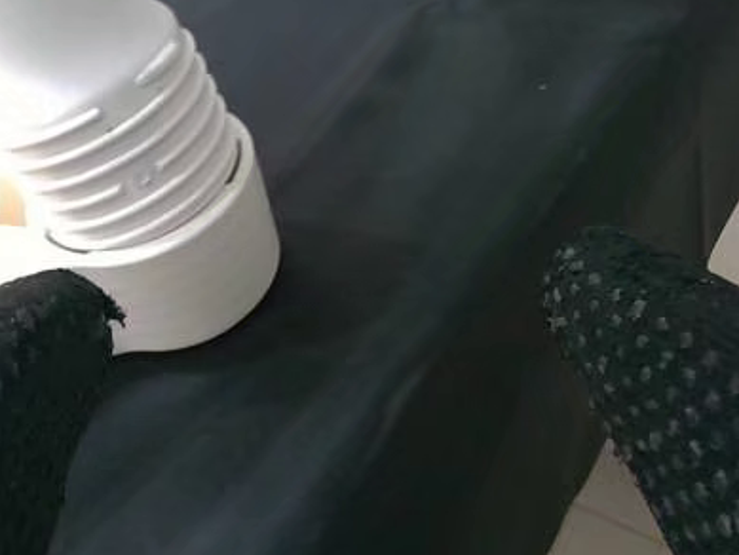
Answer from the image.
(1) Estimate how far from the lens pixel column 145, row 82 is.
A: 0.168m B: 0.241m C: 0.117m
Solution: A
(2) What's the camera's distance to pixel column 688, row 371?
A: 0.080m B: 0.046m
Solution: A
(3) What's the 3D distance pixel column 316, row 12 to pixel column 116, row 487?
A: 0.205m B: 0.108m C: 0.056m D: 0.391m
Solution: A
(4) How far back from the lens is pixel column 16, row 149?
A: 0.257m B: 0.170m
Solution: B
